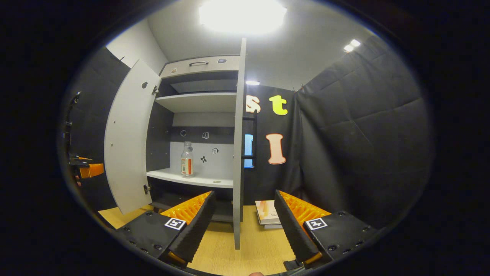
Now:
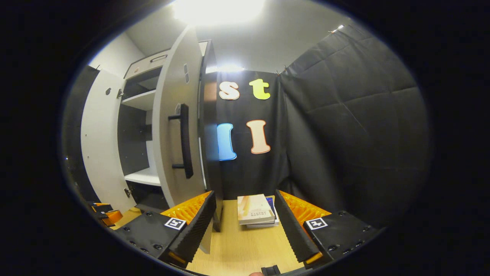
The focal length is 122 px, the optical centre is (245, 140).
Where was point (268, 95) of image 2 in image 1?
[285, 111]
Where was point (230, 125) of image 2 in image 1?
[251, 137]
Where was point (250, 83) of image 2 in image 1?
[270, 99]
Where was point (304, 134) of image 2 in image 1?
[316, 148]
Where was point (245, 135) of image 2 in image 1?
[264, 146]
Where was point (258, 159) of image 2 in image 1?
[274, 169]
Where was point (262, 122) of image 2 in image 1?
[280, 136]
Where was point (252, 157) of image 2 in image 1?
[269, 167]
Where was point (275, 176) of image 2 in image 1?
[288, 185]
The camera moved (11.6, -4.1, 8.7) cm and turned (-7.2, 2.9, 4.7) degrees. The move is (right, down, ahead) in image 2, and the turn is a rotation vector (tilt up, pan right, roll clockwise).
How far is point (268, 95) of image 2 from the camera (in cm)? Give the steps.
Same point in image 1: (285, 111)
Lens distortion: too large to triangulate
Depth by eye ≈ 109.7 cm
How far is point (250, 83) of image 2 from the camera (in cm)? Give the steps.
Same point in image 1: (270, 99)
Lens distortion: too large to triangulate
Depth by eye ≈ 106.6 cm
